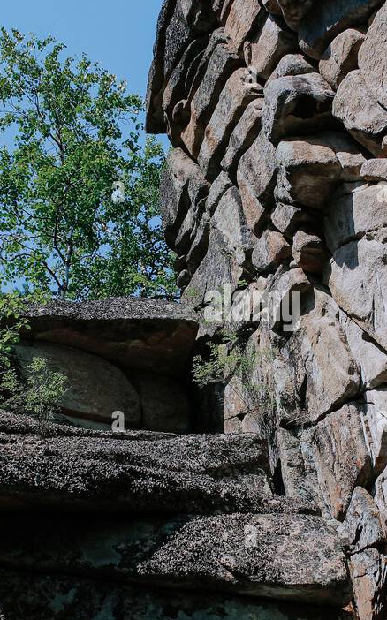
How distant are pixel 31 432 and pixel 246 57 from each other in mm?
7044

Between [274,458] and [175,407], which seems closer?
[274,458]

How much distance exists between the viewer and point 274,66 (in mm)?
13143

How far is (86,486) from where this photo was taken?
7321mm

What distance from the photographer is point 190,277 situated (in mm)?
17847

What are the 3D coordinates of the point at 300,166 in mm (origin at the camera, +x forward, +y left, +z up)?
(11321, -1323, 1763)

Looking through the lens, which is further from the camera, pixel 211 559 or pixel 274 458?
pixel 274 458

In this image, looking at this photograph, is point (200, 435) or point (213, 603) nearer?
point (213, 603)

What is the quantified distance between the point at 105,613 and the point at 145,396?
8168 millimetres

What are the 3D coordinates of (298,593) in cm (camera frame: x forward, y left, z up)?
(715, -83, -224)

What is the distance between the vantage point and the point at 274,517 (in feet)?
25.6

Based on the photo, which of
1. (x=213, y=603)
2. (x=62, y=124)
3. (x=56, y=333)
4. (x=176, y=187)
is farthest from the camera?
(x=62, y=124)

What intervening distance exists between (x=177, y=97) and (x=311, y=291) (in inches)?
261

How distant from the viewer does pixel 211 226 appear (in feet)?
53.2

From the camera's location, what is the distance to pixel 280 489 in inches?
468

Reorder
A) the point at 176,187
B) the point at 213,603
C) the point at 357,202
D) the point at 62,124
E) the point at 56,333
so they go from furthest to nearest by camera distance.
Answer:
the point at 62,124, the point at 176,187, the point at 56,333, the point at 357,202, the point at 213,603

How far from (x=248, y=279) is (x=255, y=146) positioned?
2046 millimetres

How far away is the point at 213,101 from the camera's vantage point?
611 inches

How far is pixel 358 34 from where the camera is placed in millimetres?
11242

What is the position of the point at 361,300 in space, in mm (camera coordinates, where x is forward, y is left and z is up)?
(10816, -1998, 110)

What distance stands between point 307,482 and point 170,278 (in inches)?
532

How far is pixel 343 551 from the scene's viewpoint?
24.7 ft

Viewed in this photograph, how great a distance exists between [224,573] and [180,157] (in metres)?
12.1
